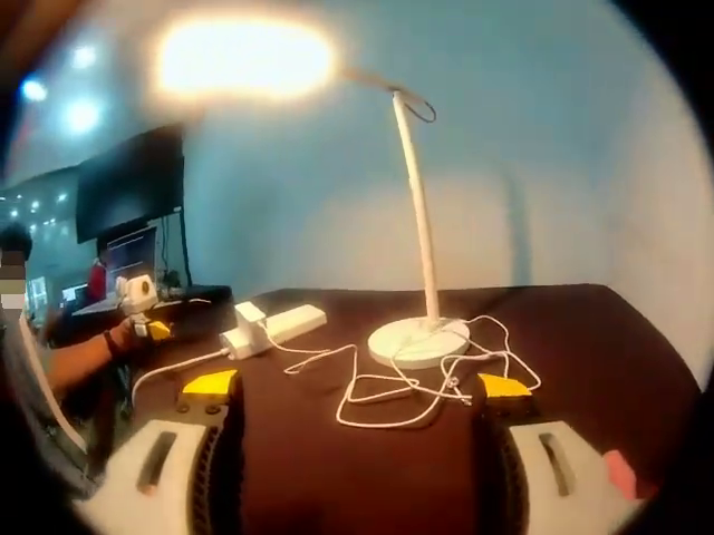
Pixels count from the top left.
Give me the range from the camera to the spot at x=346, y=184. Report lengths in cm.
74.8
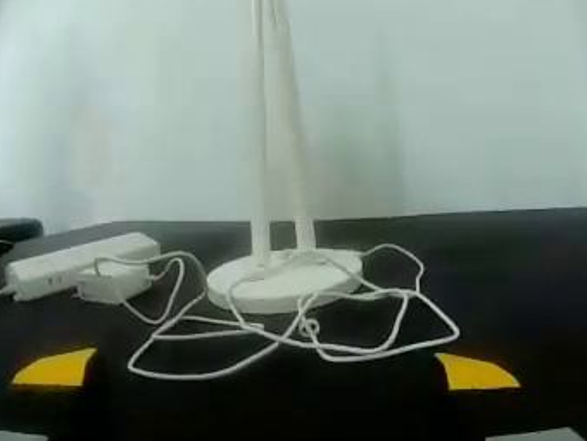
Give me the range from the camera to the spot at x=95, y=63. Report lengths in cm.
97.6
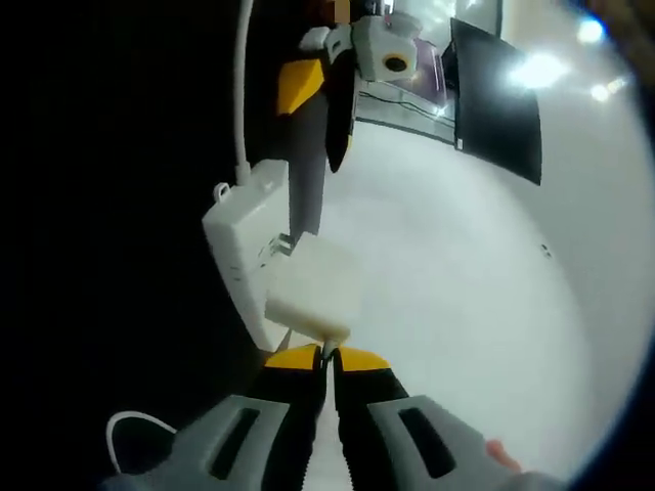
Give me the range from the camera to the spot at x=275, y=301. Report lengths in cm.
12.2
